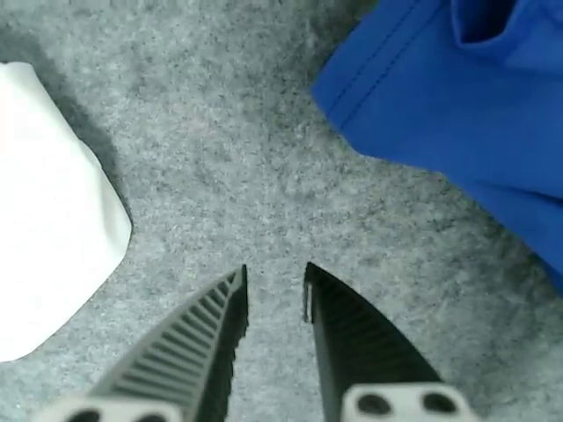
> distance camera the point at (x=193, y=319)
10.2 centimetres
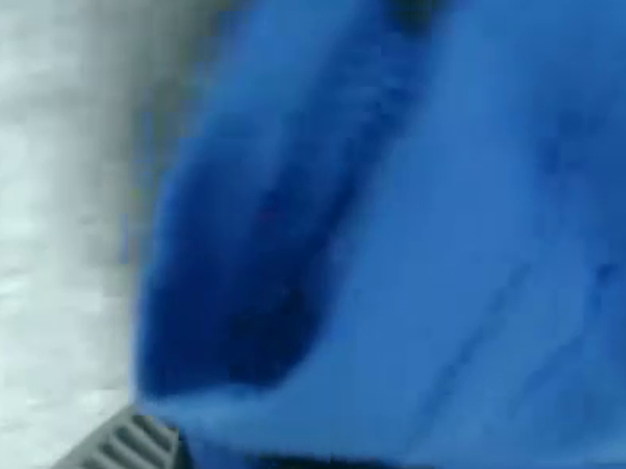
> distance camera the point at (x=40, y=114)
8.7 centimetres
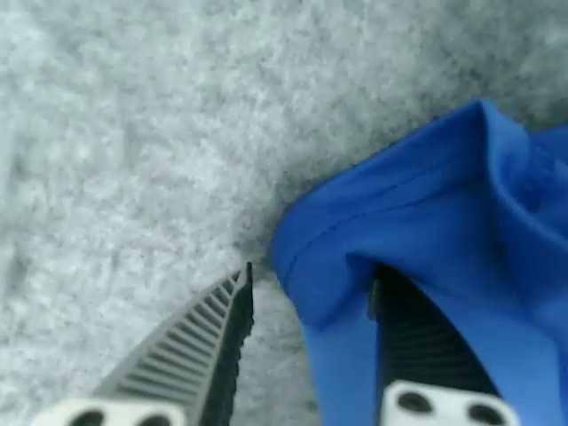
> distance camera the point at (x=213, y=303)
10.8 centimetres
